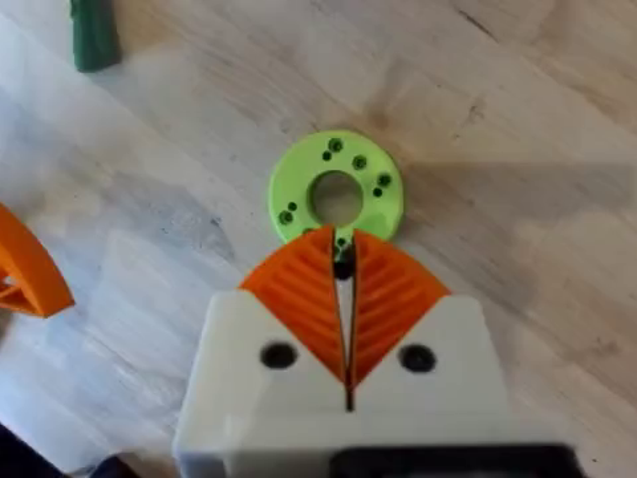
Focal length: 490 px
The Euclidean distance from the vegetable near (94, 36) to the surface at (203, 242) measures 15.9 centimetres.
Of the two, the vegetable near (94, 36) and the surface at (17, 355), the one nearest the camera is the vegetable near (94, 36).
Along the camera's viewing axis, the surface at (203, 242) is 35.6 centimetres out.
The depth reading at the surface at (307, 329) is 12.8 centimetres.
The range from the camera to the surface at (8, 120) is 37.0 centimetres.
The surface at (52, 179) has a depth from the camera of 36.9 centimetres.
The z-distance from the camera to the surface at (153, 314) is 36.8 centimetres.
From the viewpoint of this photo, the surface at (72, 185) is 36.7 centimetres away.
